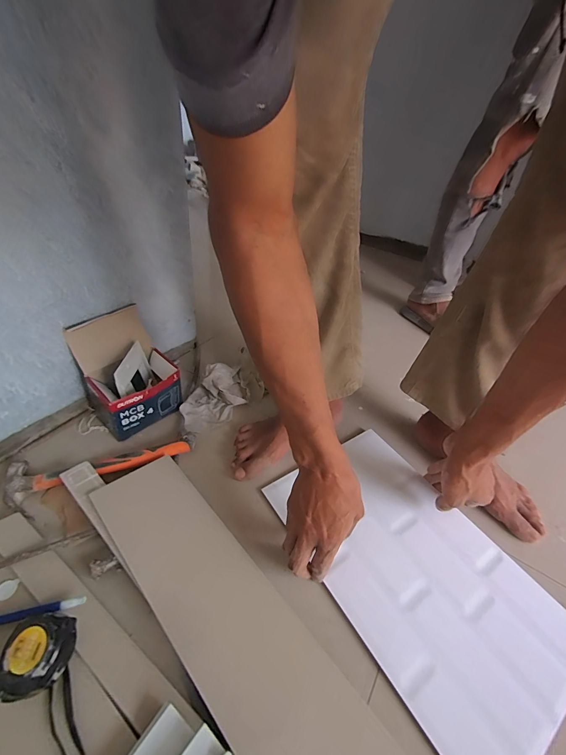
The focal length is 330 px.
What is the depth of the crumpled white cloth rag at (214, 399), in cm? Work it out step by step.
Edge pixels: (179, 412), (243, 381)
True size ≈ 14.1 cm
Size in pixels = √((243 - 179)² + (412 - 381)²) = 71 px
Distance from the camera = focal length · true size / size in pixels = 330 · 14.1 / 71 = 65.5 cm
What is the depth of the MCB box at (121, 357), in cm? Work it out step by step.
Edge pixels: (95, 317), (154, 423)
True size ≈ 21.5 cm
Size in pixels = √((154 - 95)² + (423 - 317)²) = 121 px
Distance from the camera = focal length · true size / size in pixels = 330 · 21.5 / 121 = 58.6 cm
